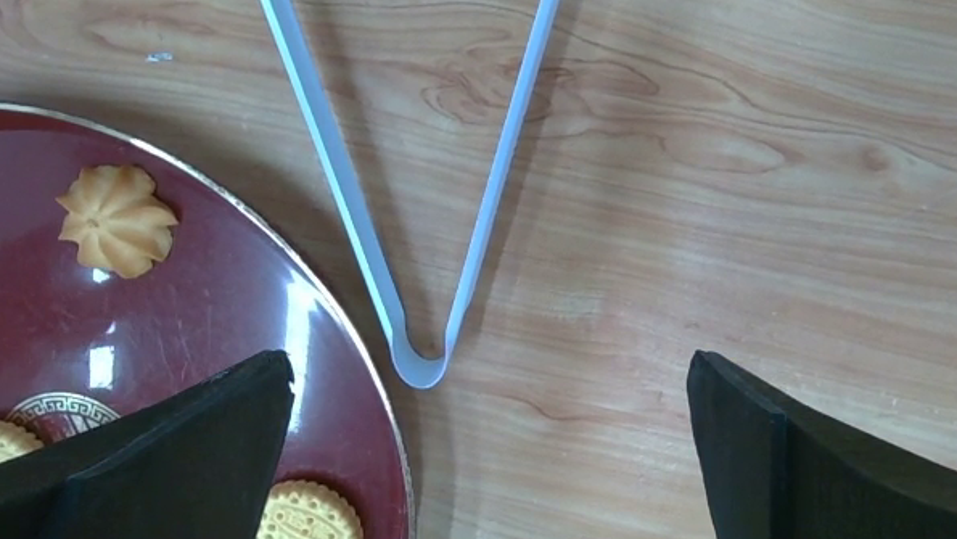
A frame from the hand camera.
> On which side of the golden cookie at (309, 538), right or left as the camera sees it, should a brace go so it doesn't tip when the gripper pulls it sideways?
right
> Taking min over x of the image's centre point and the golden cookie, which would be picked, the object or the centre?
the object
